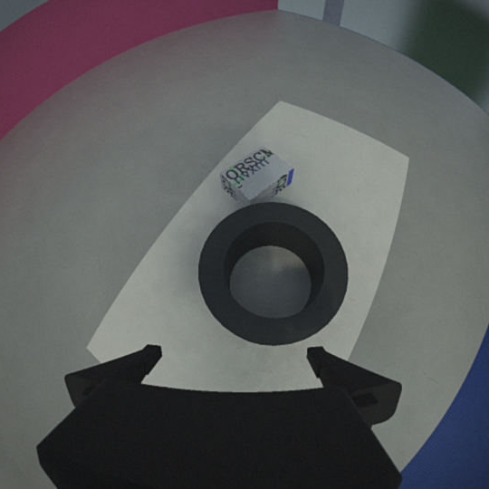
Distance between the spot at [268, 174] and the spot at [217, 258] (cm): 11 cm
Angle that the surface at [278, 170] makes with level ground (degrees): 0 deg
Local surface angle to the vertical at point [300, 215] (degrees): 90 deg
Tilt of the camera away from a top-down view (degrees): 24 deg
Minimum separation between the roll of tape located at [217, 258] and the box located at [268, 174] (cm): 2 cm
